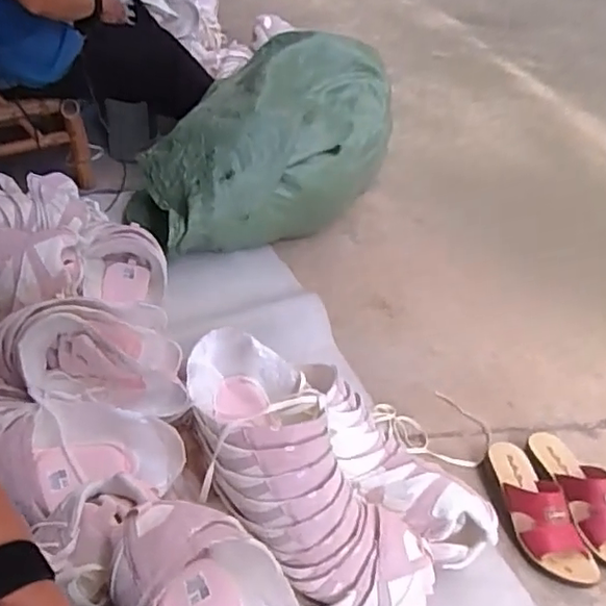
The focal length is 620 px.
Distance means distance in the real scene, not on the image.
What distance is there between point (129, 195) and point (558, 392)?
101.4 cm

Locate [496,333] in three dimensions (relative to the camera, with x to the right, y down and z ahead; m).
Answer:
(0.374, 0.062, 1.289)

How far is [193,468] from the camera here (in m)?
0.81

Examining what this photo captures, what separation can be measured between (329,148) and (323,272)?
0.30 metres

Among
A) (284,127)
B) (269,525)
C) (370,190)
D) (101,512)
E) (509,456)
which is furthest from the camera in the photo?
(370,190)

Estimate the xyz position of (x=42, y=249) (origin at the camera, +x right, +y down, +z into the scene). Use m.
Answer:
(-0.439, -0.091, 0.999)

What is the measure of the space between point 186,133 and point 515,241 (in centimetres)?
82.6

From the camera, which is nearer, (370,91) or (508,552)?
(508,552)

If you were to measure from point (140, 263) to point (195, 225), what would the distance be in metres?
0.15

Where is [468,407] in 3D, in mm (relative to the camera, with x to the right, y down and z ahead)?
(284, 185, 1136)

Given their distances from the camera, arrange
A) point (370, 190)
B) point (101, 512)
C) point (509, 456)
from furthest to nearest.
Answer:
point (370, 190) > point (509, 456) > point (101, 512)

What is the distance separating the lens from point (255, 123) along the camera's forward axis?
128.7 cm

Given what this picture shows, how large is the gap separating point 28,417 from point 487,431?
2.494 feet

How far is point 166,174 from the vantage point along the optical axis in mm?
1289

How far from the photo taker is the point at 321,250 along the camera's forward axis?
1508mm

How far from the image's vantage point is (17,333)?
774 millimetres

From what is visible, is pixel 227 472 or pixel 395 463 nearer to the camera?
pixel 227 472

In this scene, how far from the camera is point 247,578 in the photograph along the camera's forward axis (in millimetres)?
593

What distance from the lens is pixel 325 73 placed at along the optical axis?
1.53 meters

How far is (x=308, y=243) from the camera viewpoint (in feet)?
4.92

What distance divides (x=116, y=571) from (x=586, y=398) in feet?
3.15

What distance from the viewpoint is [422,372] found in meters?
1.17

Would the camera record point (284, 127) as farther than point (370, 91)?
No
